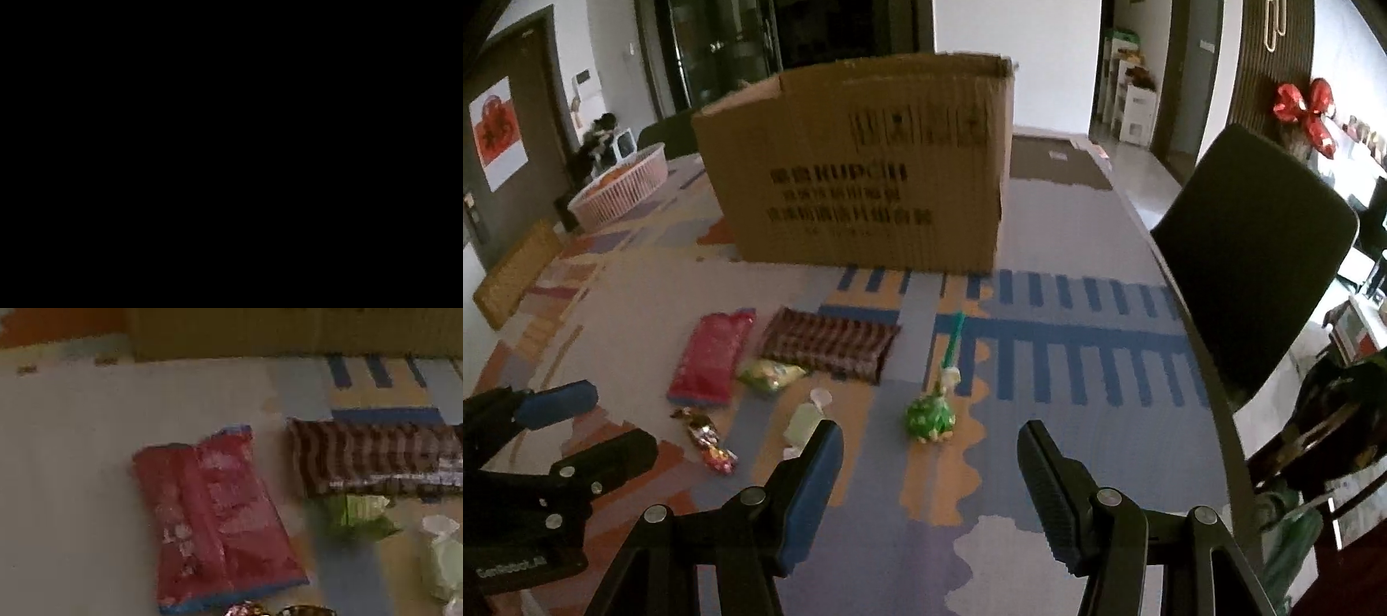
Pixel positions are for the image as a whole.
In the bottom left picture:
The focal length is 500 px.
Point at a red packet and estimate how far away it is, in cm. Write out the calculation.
Location: (214, 528)
Edge pixels: (153, 535), (274, 505)
Span in the image = √((274 - 153)² + (535 - 505)²) = 125 px
Actual span ≈ 5.0 cm
Depth = focal length · actual span / span in the image = 500 · 5.0 / 125 = 20.0 cm
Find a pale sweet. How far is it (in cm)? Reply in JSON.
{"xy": [444, 568], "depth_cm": 19.2}
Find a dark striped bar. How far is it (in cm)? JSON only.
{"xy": [384, 459], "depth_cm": 22.7}
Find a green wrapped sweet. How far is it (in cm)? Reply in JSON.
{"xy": [356, 514], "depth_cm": 19.3}
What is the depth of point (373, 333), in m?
0.27
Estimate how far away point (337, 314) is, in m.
0.26
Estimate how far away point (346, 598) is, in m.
0.19
